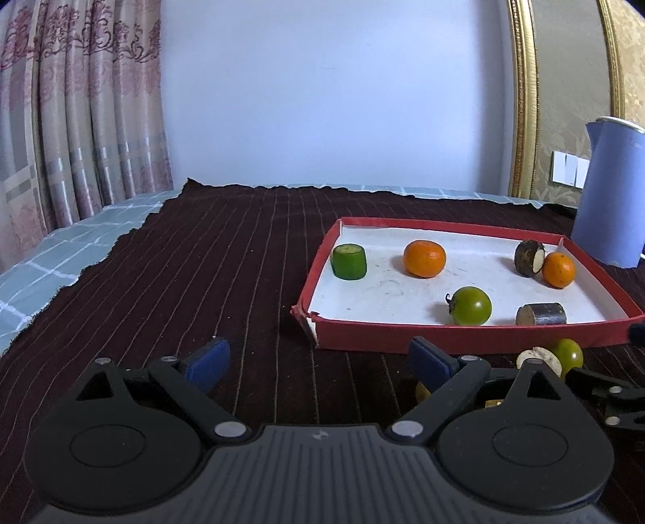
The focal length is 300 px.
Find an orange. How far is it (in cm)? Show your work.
Pixel: (424, 257)
Opposite edges: (420, 276), (429, 240)
Size in pixels = √((429 − 420)² + (276 − 240)²) = 37 px
Real size ≈ 3.7 cm
Depth = focal length × real size ÷ size in pixels = 300 × 3.7 ÷ 37 = 30.0 cm
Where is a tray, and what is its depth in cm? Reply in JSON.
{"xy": [377, 312], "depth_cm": 24.8}
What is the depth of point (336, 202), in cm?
53.7
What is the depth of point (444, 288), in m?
0.28
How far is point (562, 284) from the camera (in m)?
0.25
